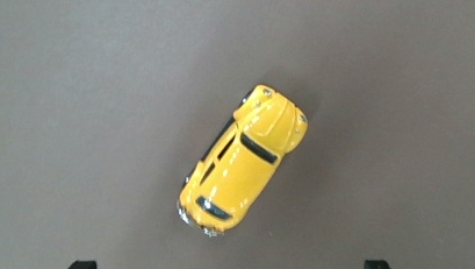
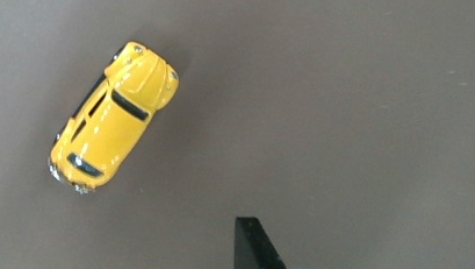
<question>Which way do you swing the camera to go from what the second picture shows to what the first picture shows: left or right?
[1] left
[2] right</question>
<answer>[1]</answer>
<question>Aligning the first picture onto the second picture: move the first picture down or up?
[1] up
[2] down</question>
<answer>[1]</answer>
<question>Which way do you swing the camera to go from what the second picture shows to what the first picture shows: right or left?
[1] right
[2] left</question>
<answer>[2]</answer>
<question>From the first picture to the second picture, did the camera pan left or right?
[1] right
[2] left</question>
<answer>[1]</answer>
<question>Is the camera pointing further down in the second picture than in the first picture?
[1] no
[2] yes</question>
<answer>[2]</answer>
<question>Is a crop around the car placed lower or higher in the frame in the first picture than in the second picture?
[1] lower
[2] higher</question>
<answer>[1]</answer>
